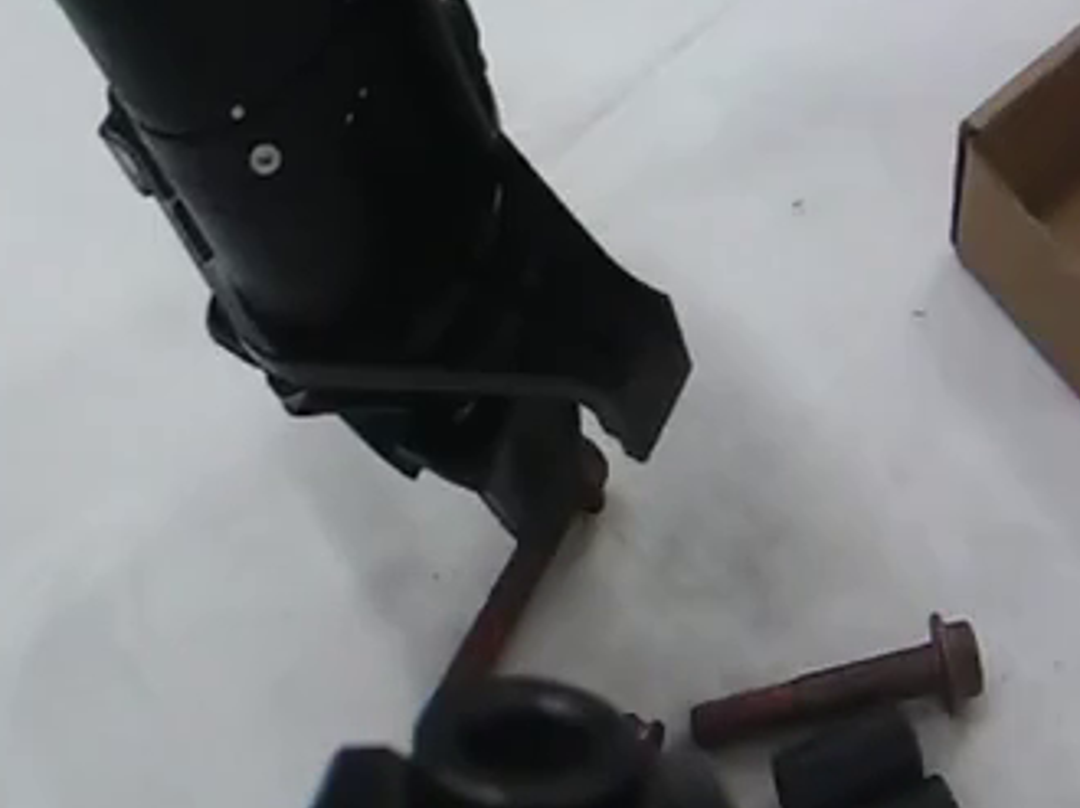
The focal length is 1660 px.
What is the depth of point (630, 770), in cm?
10.6
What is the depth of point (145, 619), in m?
0.424
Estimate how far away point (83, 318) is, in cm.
47.1
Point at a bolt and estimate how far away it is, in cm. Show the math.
Pixel: (940, 672)
Opposite edges: (712, 700), (981, 658)
Size in pixels = √((981 − 712)² + (700 − 658)²) = 272 px
Physical size ≈ 6.1 cm
Depth = focal length × physical size / size in pixels = 1660 × 6.1 / 272 = 37.2 cm
